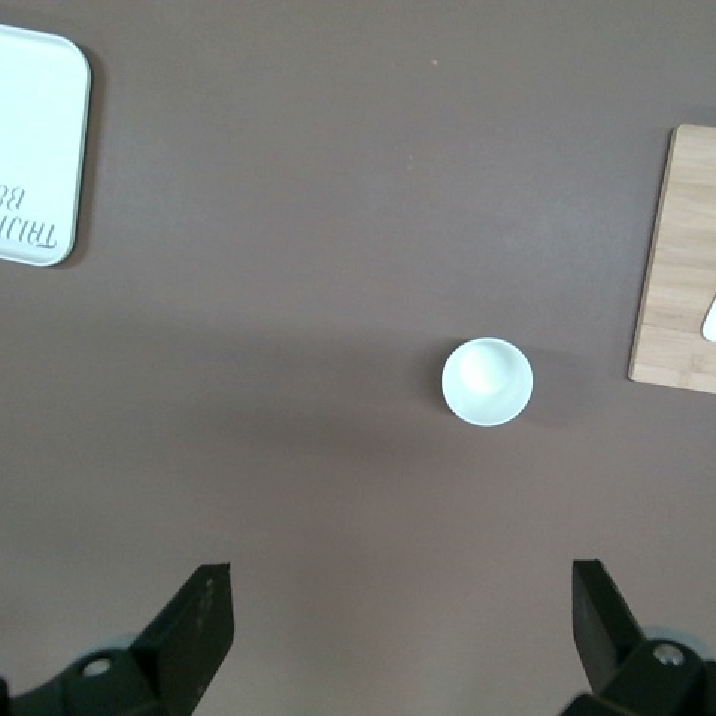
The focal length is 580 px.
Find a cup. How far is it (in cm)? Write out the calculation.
Position in the image: (488, 376)
Edges: (442, 381), (531, 381)
Size in the image = 531 − 442 = 89 px
Actual size ≈ 7.9 cm
Distance = focal length × actual size ÷ size in the image = 580 × 7.9 ÷ 89 = 51.5 cm
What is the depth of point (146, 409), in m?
0.596
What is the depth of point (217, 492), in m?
0.602
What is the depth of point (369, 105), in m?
0.545
